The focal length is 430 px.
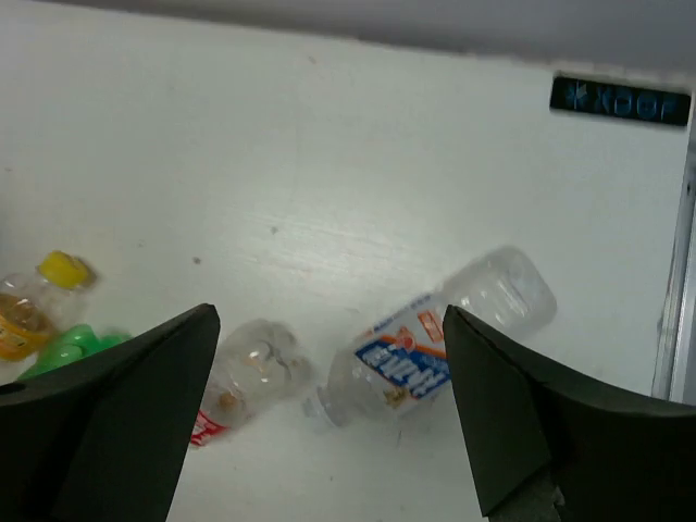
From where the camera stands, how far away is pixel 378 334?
0.294 meters

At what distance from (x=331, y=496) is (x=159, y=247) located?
258 mm

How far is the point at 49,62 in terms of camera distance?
398mm

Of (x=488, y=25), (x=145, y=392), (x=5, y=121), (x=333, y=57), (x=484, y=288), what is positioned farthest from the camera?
(x=5, y=121)

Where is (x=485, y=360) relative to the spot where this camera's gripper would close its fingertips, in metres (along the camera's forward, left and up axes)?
(-0.042, -0.041, -0.007)

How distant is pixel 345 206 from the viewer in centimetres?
36.0

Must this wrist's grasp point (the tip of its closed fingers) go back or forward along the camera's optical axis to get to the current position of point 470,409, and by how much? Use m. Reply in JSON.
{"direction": "back", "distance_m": 0.029}

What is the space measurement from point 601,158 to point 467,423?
1.002 feet

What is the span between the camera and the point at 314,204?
363 millimetres

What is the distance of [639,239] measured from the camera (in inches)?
13.15

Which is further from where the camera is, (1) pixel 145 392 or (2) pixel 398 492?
(2) pixel 398 492

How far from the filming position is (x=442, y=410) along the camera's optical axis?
0.343m

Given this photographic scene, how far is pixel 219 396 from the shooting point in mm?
312

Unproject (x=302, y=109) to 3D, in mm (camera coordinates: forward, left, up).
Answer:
(369, 40, 137)

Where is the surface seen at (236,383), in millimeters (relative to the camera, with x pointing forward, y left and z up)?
(312, 82, -85)

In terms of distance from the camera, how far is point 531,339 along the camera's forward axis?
1.110ft

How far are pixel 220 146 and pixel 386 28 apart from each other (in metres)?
0.176

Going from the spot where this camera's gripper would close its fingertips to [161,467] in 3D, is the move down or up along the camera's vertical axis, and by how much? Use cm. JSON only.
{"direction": "down", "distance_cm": 3.4}

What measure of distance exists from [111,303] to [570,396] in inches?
15.51

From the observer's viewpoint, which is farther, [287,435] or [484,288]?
[287,435]

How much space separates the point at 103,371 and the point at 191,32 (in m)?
0.391

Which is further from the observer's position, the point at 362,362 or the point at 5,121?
the point at 5,121

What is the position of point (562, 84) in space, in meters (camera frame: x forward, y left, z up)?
(0.346, -0.176, 0.151)

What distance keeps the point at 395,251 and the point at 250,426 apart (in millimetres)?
191

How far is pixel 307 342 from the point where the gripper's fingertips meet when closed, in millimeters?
215

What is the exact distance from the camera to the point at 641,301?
0.332m

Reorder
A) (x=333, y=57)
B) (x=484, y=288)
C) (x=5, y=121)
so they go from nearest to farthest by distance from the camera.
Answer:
(x=484, y=288) → (x=333, y=57) → (x=5, y=121)
